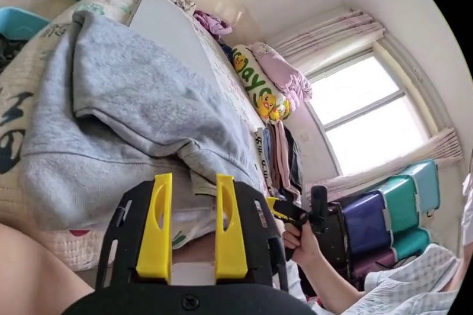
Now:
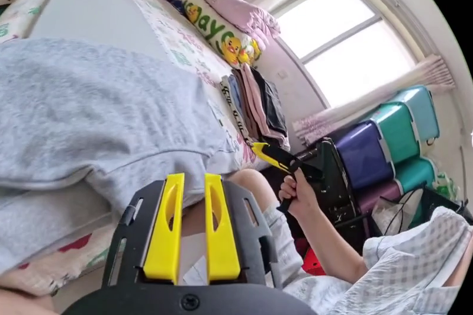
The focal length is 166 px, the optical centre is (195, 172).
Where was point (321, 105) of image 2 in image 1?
[334, 172]
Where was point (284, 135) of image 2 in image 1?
[300, 192]
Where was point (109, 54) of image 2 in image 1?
[194, 79]
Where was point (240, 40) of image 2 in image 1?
[276, 98]
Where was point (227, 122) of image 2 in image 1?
[257, 167]
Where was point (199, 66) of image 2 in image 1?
[242, 114]
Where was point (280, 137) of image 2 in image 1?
[296, 193]
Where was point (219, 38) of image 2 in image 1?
[257, 92]
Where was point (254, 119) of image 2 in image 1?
[278, 172]
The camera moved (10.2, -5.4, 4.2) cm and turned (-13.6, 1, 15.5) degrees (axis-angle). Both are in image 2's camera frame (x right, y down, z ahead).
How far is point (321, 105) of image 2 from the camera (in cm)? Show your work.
Same point in image 1: (334, 172)
Lens distortion: too large to triangulate
Estimated depth ~ 129.8 cm
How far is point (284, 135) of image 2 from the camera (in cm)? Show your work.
Same point in image 1: (300, 192)
Lens distortion: too large to triangulate
Estimated depth ~ 84.1 cm
